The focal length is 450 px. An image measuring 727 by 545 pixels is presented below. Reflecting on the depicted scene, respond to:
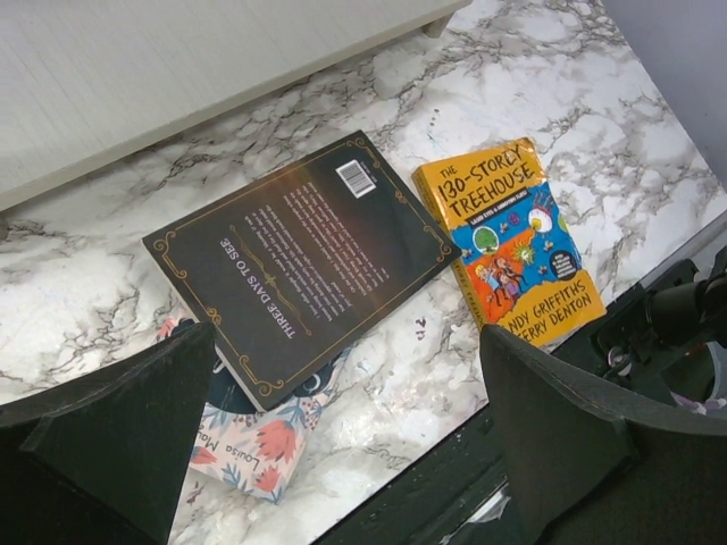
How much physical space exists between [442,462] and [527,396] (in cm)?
29.6

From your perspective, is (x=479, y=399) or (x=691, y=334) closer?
(x=479, y=399)

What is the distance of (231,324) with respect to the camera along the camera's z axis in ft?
1.01

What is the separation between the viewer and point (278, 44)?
35.1cm

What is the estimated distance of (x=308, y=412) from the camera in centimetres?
32.5

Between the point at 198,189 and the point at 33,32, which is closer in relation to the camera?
the point at 33,32

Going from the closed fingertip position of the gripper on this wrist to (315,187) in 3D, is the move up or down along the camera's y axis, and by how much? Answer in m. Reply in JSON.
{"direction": "up", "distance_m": 0.092}

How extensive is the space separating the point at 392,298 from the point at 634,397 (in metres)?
0.28

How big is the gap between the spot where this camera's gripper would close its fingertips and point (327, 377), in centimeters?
19.7

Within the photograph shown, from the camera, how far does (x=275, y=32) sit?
1.157 feet

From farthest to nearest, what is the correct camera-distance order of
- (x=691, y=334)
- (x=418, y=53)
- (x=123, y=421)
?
1. (x=418, y=53)
2. (x=691, y=334)
3. (x=123, y=421)

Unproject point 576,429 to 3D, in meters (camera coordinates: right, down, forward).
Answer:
(0.039, 0.028, 0.083)

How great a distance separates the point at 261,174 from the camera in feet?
1.27

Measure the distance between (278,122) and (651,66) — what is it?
0.57 m

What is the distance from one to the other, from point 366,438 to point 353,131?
0.922 feet

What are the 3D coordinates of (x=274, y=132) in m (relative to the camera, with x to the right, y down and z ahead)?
(-0.084, -0.132, 0.401)

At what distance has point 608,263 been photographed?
0.50 metres

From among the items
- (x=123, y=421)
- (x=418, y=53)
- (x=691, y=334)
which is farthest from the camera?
(x=418, y=53)

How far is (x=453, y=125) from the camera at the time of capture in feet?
1.56

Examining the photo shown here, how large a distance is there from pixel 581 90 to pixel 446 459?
485 millimetres

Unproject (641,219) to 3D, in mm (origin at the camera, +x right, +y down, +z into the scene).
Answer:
(334, -71, 538)

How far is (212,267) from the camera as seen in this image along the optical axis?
12.38 inches

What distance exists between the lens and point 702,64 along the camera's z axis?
60.0 centimetres

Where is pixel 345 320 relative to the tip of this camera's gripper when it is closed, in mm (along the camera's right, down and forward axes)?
(-10, 14, 190)

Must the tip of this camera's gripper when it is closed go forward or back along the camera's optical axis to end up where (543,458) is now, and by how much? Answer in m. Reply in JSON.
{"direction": "back", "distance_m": 0.051}

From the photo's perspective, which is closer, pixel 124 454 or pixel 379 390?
pixel 124 454

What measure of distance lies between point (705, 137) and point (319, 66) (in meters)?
0.59
